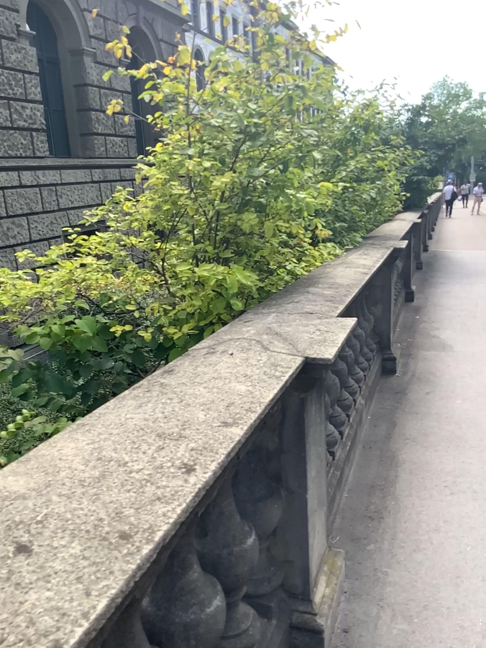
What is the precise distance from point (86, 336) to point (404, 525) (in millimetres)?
1719

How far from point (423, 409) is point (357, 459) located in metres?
0.93

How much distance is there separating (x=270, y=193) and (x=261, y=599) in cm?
166

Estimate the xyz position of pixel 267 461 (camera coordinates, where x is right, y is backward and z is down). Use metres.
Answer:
(0.07, -1.73, 0.41)

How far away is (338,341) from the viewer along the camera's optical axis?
5.81ft

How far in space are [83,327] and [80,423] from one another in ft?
5.71

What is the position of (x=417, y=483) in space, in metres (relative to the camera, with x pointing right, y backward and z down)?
(0.90, -2.97, 0.82)

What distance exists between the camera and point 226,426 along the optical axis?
1.09 meters

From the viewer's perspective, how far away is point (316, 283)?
2.66 m

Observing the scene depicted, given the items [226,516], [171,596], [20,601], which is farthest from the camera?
[226,516]

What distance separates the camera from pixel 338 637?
196 cm

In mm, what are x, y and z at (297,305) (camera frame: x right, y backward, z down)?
(208, -2201, -70)

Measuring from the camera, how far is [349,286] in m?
2.61

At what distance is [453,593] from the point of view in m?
2.16

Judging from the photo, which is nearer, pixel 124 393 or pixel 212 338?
pixel 124 393

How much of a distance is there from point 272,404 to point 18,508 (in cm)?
104

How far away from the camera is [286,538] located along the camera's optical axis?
74.3 inches

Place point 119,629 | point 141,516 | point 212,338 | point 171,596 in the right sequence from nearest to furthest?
1. point 141,516
2. point 119,629
3. point 171,596
4. point 212,338

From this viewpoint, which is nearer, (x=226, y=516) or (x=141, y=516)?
(x=141, y=516)

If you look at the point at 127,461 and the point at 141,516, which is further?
the point at 127,461

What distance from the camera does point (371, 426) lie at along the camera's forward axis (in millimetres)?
3720

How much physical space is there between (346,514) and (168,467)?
2.01m

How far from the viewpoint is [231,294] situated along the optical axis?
250 centimetres
